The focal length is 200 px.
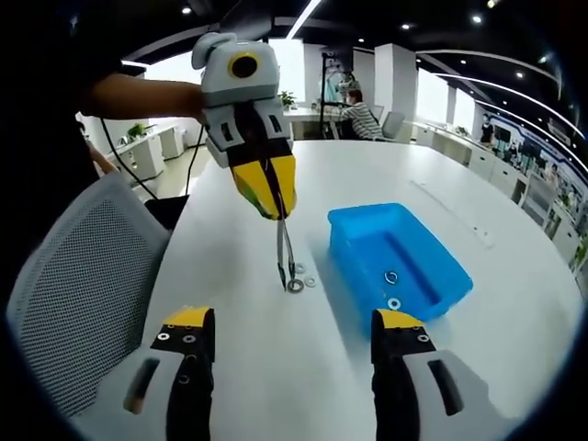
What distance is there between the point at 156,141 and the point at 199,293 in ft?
11.832

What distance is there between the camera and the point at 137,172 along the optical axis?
250.4cm

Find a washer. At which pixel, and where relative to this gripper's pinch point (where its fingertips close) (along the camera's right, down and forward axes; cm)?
[295,286], offset (-0.4, 0.9, 9.0)

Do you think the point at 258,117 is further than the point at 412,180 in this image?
No

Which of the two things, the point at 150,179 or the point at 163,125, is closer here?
the point at 150,179

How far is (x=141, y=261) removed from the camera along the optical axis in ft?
0.728

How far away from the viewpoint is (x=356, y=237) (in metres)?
0.271

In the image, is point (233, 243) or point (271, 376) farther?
point (233, 243)

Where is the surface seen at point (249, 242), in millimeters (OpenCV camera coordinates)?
(-67, 26, 278)

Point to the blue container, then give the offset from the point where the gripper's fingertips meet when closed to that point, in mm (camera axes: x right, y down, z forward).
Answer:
(441, 266), offset (172, -10, 56)

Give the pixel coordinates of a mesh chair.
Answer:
(69, 294)

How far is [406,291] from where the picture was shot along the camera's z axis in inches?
7.70

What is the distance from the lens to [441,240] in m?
0.269

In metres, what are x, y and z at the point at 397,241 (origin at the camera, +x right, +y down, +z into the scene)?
(0.154, 0.025, 0.263)

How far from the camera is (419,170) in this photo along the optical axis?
542mm

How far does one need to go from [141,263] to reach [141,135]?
378.6 centimetres

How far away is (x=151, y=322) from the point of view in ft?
0.521

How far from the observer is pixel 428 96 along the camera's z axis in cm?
318.7

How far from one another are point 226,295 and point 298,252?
0.110m

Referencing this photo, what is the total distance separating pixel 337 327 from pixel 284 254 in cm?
12.2
